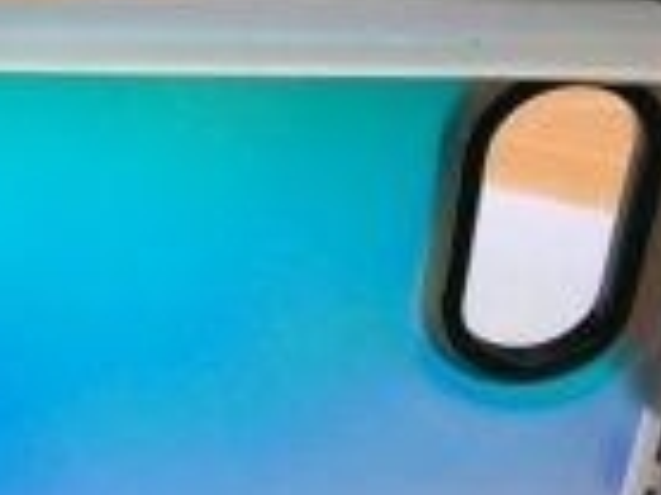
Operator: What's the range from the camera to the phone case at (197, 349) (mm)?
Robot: It's roughly 81 millimeters from the lens.
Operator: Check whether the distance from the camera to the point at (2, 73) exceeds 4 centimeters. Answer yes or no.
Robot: Yes
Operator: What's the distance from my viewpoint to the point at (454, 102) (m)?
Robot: Roughly 0.074 meters from the viewpoint.
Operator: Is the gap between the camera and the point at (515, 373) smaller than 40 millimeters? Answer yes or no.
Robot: No
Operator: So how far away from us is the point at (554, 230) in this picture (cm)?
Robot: Its depth is about 35.1 centimeters.
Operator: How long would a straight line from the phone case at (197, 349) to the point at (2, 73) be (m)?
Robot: About 0.027 meters, straight-line.
